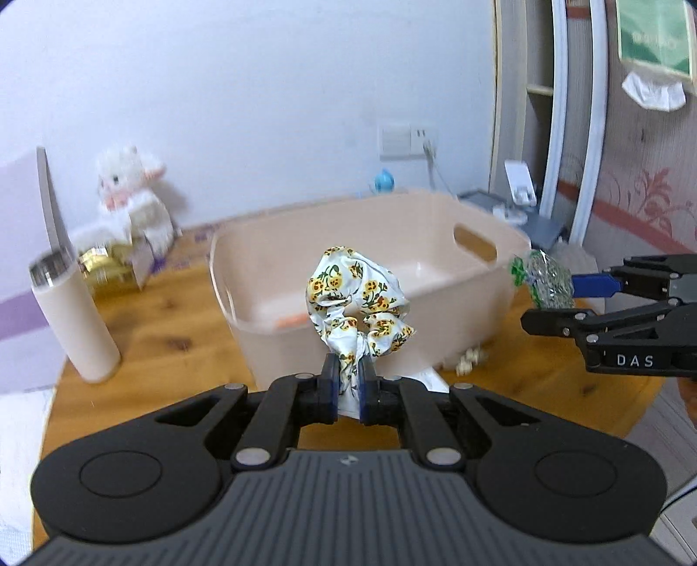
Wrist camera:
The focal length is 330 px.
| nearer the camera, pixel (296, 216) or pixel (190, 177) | pixel (296, 216) |
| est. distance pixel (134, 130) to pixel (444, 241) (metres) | 0.624 |
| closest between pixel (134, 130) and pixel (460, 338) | pixel (460, 338) |
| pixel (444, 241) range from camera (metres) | 0.424 |
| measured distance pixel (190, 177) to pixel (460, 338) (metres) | 0.610 |
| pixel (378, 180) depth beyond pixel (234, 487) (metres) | 0.659 |
